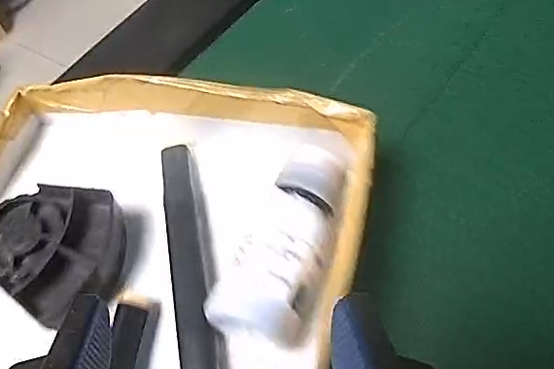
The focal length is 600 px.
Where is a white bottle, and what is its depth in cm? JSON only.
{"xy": [270, 282], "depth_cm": 20.4}
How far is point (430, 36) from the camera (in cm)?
30.2
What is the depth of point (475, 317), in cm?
20.7
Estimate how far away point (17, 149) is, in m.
0.290
